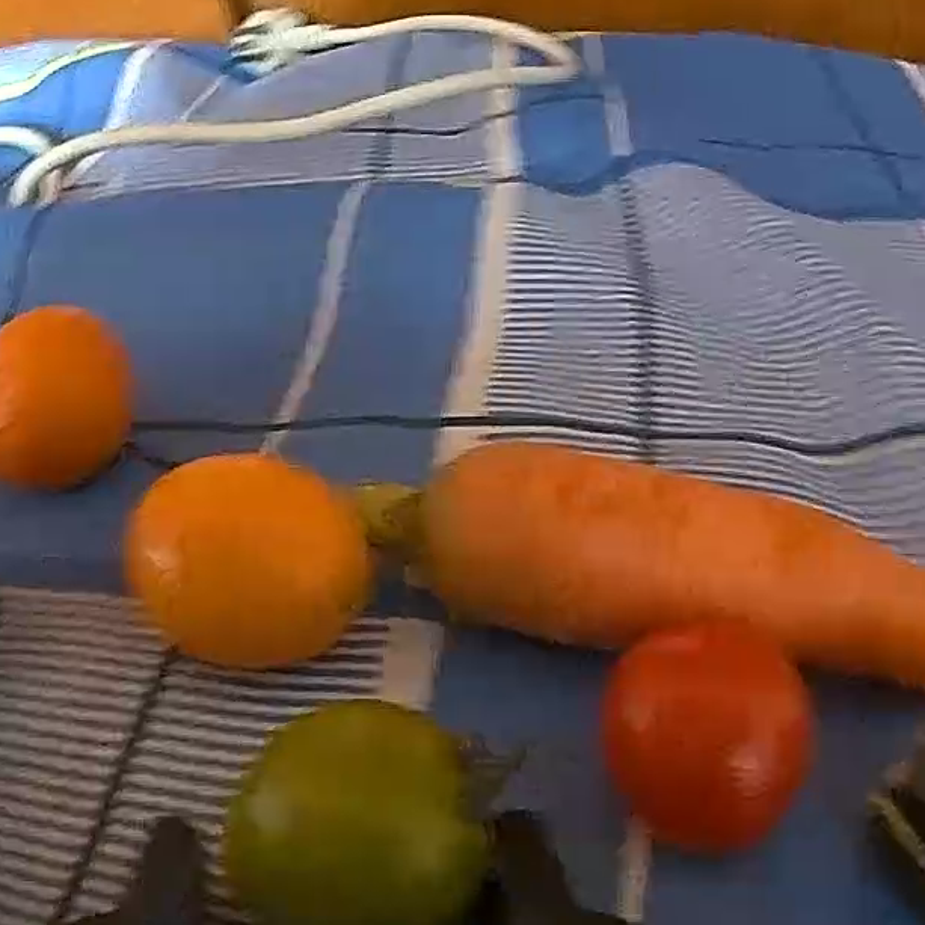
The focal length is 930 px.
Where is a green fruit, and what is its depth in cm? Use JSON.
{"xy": [359, 830], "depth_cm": 10.3}
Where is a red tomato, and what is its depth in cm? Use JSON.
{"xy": [708, 732], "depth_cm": 10.8}
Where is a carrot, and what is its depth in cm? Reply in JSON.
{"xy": [693, 559], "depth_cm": 12.3}
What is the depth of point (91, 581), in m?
0.173
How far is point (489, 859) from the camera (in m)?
0.109
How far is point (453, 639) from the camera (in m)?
0.150
